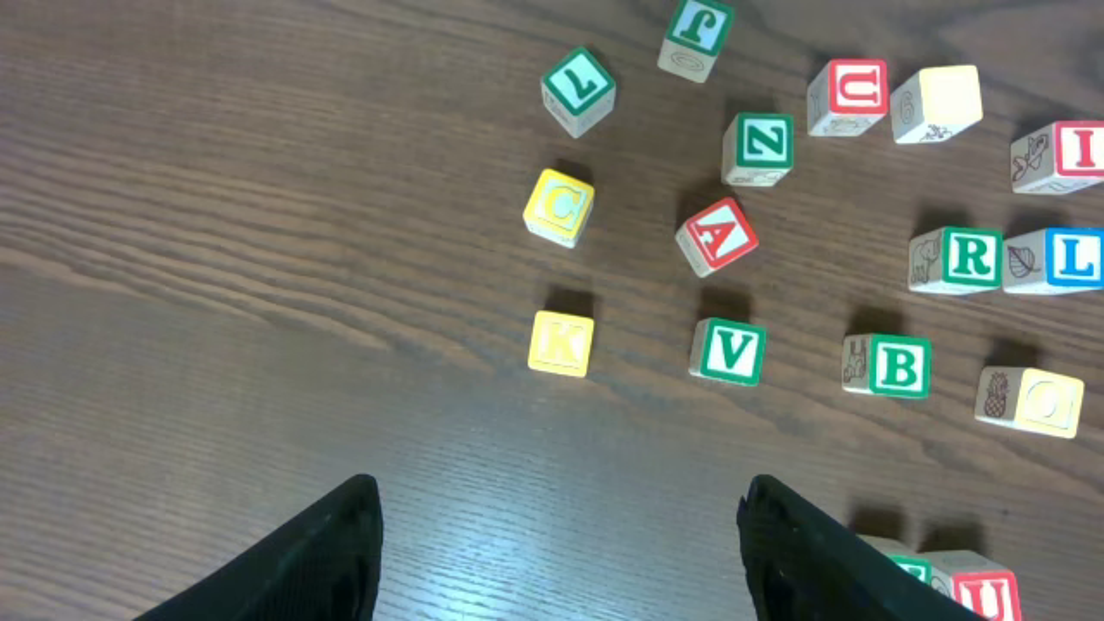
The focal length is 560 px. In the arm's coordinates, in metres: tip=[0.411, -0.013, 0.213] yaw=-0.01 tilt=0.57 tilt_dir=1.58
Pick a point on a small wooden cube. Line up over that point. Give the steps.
Small wooden cube: at (1028, 397)
Where the gripper would land: (560, 416)
Gap right in the picture ≈ 0.233 m
Gap up in the picture ≈ 0.012 m
Picture right, in the arm's axes = (cos(yaw), sin(yaw)) = (cos(-0.01), sin(-0.01)) = (1.000, -0.010)
Picture up, in the arm's axes = (-sin(yaw), cos(yaw)) = (0.010, 1.000)
Move = gap right × picture right + gap up × picture up = 0.233 × (1.000, -0.010) + 0.012 × (0.010, 1.000) = (0.233, 0.010) m
Goal = tip + move = (0.411, -0.013) + (0.233, 0.010) = (0.644, -0.003) m
Distance to move = √(0.233² + 0.010²) = 0.233 m
Lined up before the move (within 0.02 m)? 0.233 ≥ 0.02, so no
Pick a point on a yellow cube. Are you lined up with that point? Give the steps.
Yellow cube: at (558, 347)
Where the gripper would land: (560, 416)
Gap right in the picture ≈ -0.001 m
Gap up in the picture ≈ 0.037 m
Picture right, in the arm's axes = (cos(yaw), sin(yaw)) = (cos(-0.01), sin(-0.01)) = (1.000, -0.010)
Picture up, in the arm's axes = (-sin(yaw), cos(yaw)) = (0.010, 1.000)
Move = gap right × picture right + gap up × picture up = -0.001 × (1.000, -0.010) + 0.037 × (0.010, 1.000) = (-0.001, 0.037) m
Goal = tip + move = (0.411, -0.013) + (-0.001, 0.037) = (0.410, 0.024) m
Distance to move = √((-0.001)² + 0.037²) = 0.037 m
Lined up (within 0.02 m)? 0.037 ≥ 0.02, so no
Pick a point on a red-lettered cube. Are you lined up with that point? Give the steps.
Red-lettered cube: at (715, 238)
Where the gripper would land: (560, 416)
Gap right in the picture ≈ 0.079 m
Gap up in the picture ≈ 0.093 m
Picture right, in the arm's axes = (cos(yaw), sin(yaw)) = (cos(-0.01), sin(-0.01)) = (1.000, -0.010)
Picture up, in the arm's axes = (-sin(yaw), cos(yaw)) = (0.010, 1.000)
Move = gap right × picture right + gap up × picture up = 0.079 × (1.000, -0.010) + 0.093 × (0.010, 1.000) = (0.080, 0.092) m
Goal = tip + move = (0.411, -0.013) + (0.080, 0.092) = (0.491, 0.079) m
Distance to move = √(0.080² + 0.092²) = 0.122 m
Lined up (within 0.02 m)? 0.122 ≥ 0.02, so no
